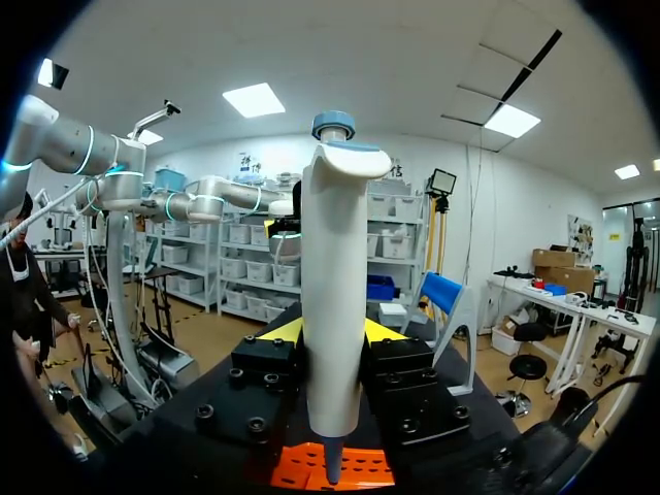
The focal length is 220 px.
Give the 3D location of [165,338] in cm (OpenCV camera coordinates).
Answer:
(-125.7, 72.5, 113.1)

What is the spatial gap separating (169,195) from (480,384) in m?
1.31

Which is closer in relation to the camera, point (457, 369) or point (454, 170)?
point (457, 369)

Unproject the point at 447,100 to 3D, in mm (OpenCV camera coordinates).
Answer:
(1177, -1472, 1699)

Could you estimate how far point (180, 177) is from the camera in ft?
9.88

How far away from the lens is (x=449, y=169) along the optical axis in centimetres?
257.2

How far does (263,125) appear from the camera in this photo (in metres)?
2.65

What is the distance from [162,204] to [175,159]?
3.73m

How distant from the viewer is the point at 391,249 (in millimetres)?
2111

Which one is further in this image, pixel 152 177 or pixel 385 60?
pixel 152 177

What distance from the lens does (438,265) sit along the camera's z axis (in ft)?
7.18

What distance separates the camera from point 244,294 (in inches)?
96.68

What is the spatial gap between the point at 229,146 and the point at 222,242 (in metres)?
1.71

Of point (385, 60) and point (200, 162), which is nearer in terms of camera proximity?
point (385, 60)

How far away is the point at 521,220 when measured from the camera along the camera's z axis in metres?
2.38

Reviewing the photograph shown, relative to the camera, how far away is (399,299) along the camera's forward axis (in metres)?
2.15

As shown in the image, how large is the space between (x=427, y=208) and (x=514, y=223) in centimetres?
172.1

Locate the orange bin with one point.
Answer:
[371, 469]

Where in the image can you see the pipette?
[335,310]
